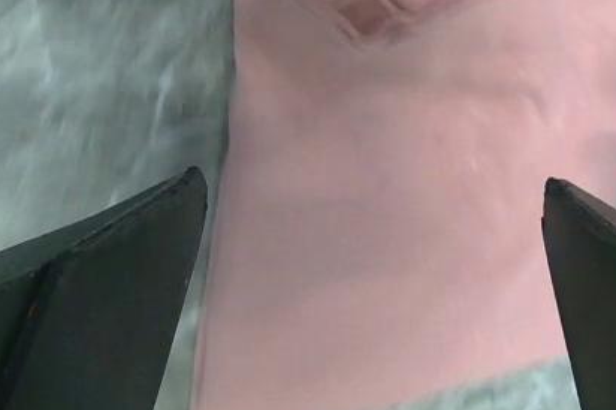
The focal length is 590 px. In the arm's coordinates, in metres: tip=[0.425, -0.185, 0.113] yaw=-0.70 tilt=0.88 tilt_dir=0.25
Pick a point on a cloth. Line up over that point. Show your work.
Cloth: at (455, 2)
Going straight down, the gripper lands at: (243, 124)
Offset right in the picture ≈ 0.086 m
Offset up in the picture ≈ 0.046 m
Picture right, in the arm's axes = (cos(yaw), sin(yaw)) = (cos(-0.70), sin(-0.70)) = (0.765, -0.644)
Picture up, in the arm's axes = (-sin(yaw), cos(yaw)) = (0.644, 0.765)
Move = offset right · picture right + offset up · picture up = 0.086 · (0.765, -0.644) + 0.046 · (0.644, 0.765) = (0.095, -0.020) m
New position = tip + move = (0.425, -0.185) + (0.095, -0.020) = (0.520, -0.205) m
Length of the move = √(0.095² + (-0.020)²) = 0.097 m
Lined up before the move (within 0.02 m)? 0.097 ≥ 0.02, so no
